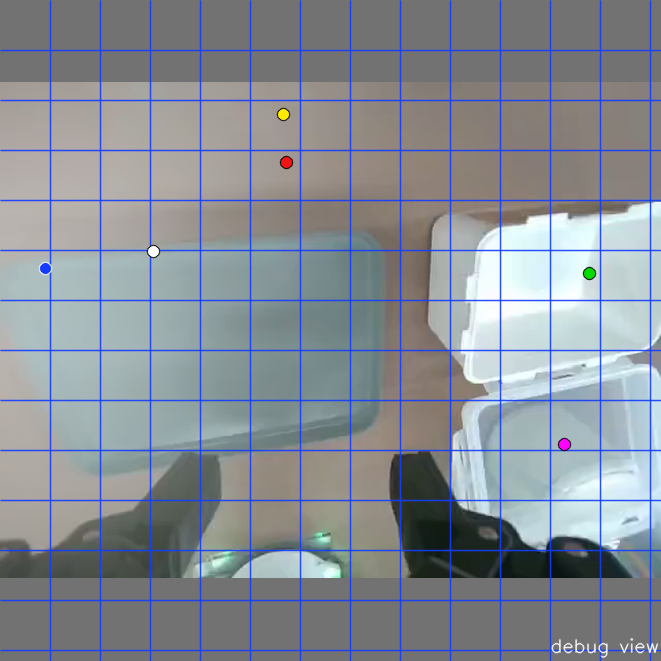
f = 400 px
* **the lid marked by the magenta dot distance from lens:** 475 millimeters
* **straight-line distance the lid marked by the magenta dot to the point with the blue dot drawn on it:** 577 millimeters
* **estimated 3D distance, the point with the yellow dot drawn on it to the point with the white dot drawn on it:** 167 millimeters
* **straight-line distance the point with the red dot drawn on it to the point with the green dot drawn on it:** 368 millimeters
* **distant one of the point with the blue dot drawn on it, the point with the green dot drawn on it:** the point with the green dot drawn on it
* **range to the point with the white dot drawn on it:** 361 millimeters
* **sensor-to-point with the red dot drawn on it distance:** 355 millimeters
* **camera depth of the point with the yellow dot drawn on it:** 338 millimeters
